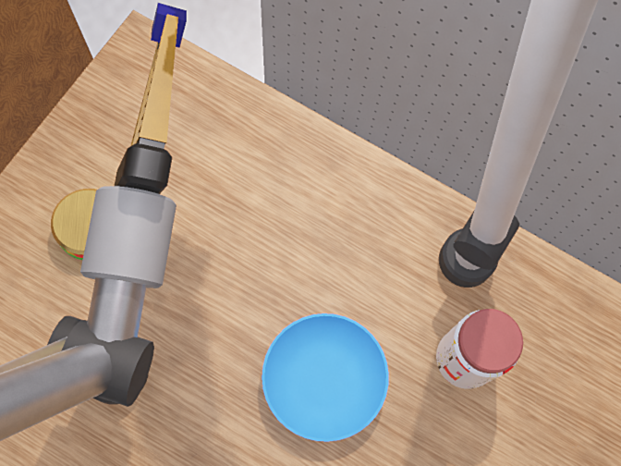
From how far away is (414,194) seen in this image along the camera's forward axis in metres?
1.00

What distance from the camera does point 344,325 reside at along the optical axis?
3.034 feet

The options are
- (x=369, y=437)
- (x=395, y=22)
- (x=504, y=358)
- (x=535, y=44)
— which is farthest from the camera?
(x=395, y=22)

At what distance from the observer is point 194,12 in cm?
191.4

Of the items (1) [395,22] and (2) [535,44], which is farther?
(1) [395,22]

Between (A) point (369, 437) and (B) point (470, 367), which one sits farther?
(A) point (369, 437)

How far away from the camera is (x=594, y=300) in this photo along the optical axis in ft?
3.17

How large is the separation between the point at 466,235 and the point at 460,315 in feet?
0.47

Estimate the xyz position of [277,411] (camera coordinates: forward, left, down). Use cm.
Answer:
(88.6, 3.7, 20.5)

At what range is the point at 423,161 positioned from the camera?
1735 mm

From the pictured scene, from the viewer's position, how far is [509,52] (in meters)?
1.24

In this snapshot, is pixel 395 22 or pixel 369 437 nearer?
pixel 369 437

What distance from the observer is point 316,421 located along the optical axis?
2.955 ft

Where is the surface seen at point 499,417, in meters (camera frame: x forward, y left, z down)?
(0.917, -0.226, 0.221)

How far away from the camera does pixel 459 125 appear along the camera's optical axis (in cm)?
151.7

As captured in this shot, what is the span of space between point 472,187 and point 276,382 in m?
0.94

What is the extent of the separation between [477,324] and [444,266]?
0.14m

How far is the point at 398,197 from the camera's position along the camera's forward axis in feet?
3.29

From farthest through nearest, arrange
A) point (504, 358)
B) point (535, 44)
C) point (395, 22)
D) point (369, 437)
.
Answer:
point (395, 22) → point (369, 437) → point (504, 358) → point (535, 44)

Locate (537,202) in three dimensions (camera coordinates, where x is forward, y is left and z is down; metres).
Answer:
(1.608, -0.477, -0.065)

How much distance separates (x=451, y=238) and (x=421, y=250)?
47 mm

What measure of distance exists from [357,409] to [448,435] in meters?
0.11

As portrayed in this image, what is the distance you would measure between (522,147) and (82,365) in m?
0.40
